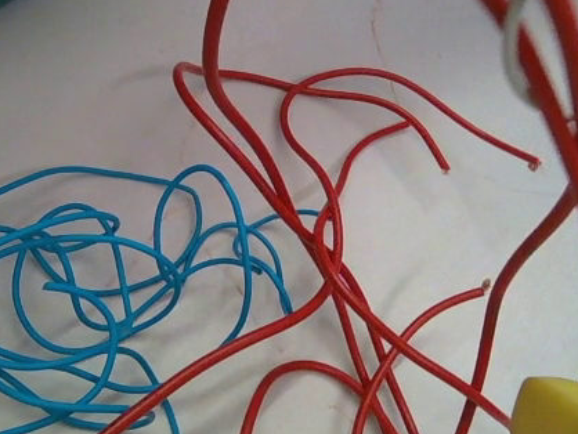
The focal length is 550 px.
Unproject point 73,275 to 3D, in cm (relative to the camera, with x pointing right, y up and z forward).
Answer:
(-6.3, -1.7, 15.5)

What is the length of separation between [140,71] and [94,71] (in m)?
0.017

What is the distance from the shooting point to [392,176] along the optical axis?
9.40 inches

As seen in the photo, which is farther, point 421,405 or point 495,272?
point 495,272

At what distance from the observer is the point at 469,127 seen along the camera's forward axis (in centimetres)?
27.8

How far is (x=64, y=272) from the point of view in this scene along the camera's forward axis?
153 millimetres

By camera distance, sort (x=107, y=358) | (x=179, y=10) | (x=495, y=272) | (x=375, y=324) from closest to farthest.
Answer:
(x=107, y=358), (x=375, y=324), (x=179, y=10), (x=495, y=272)

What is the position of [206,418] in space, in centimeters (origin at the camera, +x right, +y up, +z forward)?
(-2.4, -5.9, 15.8)

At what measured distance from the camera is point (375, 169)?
235 millimetres

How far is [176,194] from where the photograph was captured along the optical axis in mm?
183

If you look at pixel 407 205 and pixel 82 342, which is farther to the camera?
pixel 407 205

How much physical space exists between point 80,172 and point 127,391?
70 millimetres

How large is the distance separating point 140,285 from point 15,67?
0.086m

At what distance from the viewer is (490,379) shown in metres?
0.217

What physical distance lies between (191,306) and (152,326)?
1.4 cm

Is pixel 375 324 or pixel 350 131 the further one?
pixel 350 131

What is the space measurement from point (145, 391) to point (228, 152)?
0.289 ft

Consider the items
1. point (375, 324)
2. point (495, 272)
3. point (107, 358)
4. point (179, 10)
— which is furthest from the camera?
point (495, 272)

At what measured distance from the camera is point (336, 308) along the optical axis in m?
0.195

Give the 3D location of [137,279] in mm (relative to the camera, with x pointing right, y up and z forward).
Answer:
(-47, -19, 164)

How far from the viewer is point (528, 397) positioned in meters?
0.094

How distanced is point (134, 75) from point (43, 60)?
0.032m

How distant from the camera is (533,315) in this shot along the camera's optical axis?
243 mm
